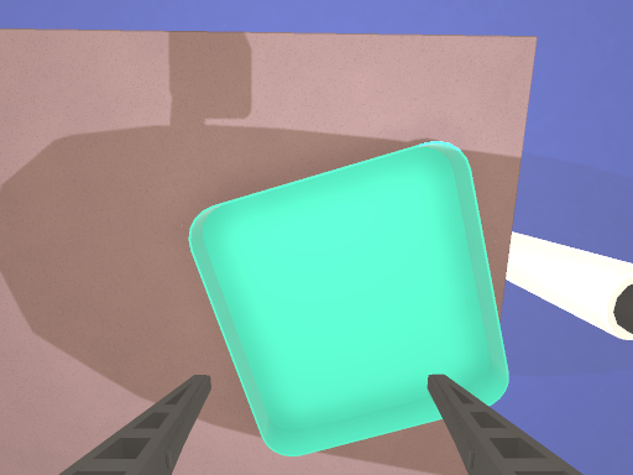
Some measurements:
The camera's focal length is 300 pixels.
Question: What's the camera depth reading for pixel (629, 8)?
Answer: 114.6 centimeters

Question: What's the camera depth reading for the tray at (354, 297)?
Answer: 36.6 centimeters

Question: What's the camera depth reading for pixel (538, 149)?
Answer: 124.0 centimeters

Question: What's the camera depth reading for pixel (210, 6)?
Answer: 112.4 centimeters

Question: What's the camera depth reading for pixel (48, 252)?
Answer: 35.3 centimeters

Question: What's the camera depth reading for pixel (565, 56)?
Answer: 117.5 centimeters

